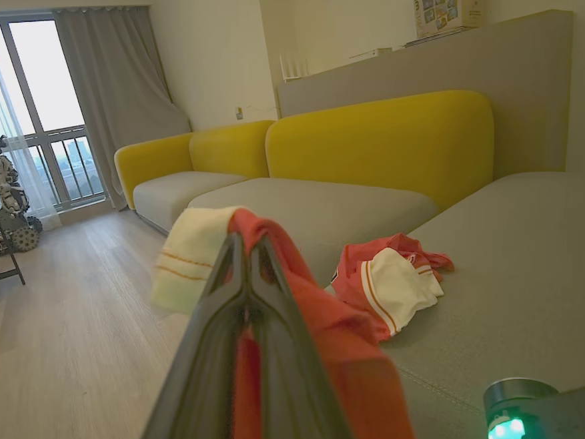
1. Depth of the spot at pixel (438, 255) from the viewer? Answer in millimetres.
651
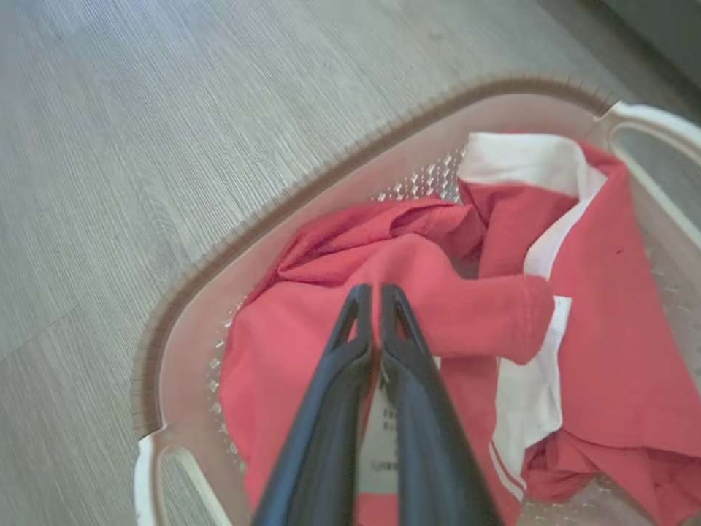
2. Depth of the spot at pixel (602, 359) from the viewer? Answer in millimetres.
144
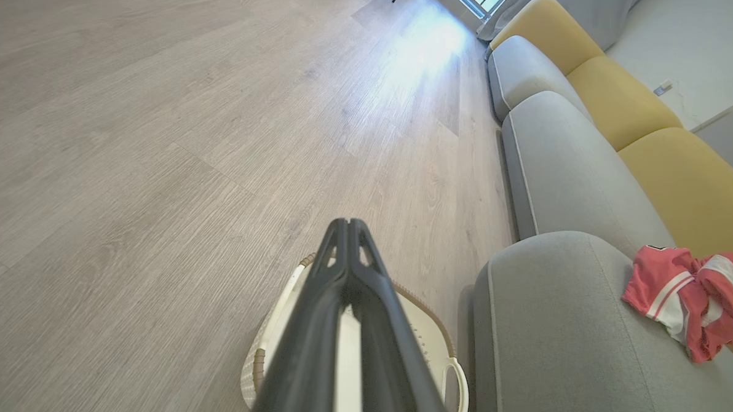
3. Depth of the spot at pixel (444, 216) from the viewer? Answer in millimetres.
977
